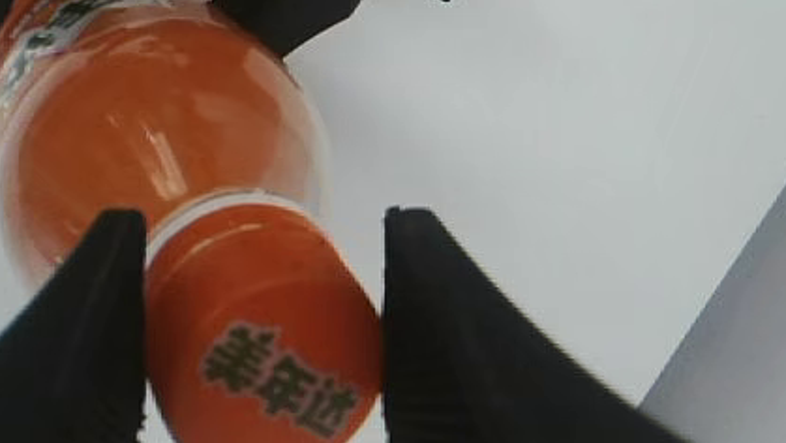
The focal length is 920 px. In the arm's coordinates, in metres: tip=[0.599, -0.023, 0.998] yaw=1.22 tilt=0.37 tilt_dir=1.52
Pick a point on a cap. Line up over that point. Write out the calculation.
Cap: at (265, 365)
Where the gripper would land: (269, 286)
Error right in the image ≈ -0.008 m
Error up in the image ≈ 0.000 m
Image right, in the arm's axes = (cos(yaw), sin(yaw)) = (cos(1.22), sin(1.22)) = (0.344, 0.939)
Image up, in the arm's axes = (-sin(yaw), cos(yaw)) = (-0.939, 0.344)
Move = error right · image right + error up · image up = -0.008 · (0.344, 0.939) + 0.000 · (-0.939, 0.344) = (-0.003, -0.008) m
Target = tip + move = (0.599, -0.023) + (-0.003, -0.008) = (0.596, -0.031) m
Distance to move = √((-0.003)² + (-0.008)²) = 0.009 m
Already lined up (within 0.02 m)? 0.009 < 0.02, so yes
